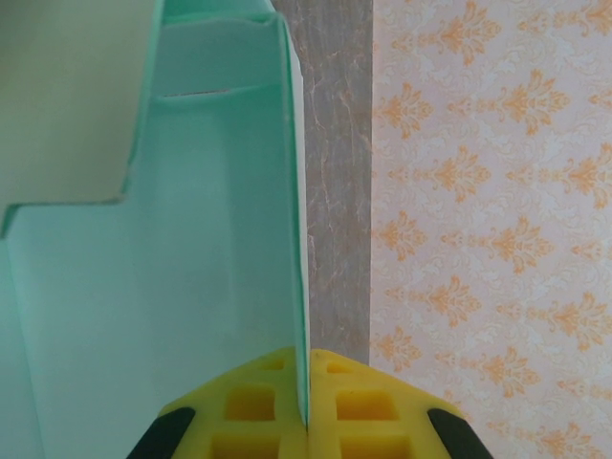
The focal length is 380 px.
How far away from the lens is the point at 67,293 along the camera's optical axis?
0.421 feet

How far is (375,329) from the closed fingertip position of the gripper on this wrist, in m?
0.402

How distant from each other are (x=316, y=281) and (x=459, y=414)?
266 millimetres

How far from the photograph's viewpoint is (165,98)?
12.6cm

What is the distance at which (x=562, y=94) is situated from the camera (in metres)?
0.350

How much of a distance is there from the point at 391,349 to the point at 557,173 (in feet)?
0.890

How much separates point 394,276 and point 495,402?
0.180 metres

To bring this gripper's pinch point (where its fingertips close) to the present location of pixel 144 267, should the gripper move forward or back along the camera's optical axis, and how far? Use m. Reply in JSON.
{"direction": "forward", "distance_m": 0.040}

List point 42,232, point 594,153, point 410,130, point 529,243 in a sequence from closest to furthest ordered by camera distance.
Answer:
point 42,232 < point 594,153 < point 529,243 < point 410,130

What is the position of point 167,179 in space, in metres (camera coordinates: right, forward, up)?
(-0.050, 0.130, 0.016)

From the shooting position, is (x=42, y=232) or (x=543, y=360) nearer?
(x=42, y=232)

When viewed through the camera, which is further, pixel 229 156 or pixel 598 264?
pixel 598 264

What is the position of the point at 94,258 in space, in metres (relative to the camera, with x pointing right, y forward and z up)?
(-0.075, 0.129, -0.011)

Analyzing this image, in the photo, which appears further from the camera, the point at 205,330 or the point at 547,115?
the point at 547,115

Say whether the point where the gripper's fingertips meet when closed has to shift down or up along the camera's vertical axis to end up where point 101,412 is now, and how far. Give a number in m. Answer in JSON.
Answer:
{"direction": "down", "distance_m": 0.034}

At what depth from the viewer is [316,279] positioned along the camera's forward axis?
1.073 feet

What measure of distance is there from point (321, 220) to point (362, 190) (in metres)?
0.106

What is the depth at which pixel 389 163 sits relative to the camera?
0.433 meters

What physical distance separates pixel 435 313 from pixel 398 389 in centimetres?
39.7

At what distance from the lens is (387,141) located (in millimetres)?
430

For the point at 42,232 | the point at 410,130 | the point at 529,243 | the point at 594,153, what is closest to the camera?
the point at 42,232

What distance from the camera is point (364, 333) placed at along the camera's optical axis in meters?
0.459

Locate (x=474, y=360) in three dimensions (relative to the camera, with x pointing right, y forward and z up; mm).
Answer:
(189, 426, -153)

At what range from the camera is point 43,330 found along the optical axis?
12.7 centimetres

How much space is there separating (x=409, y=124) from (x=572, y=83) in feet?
0.500

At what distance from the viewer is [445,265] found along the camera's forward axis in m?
0.424

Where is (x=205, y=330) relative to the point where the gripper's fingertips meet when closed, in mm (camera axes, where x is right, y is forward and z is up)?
(-39, 44, -3)
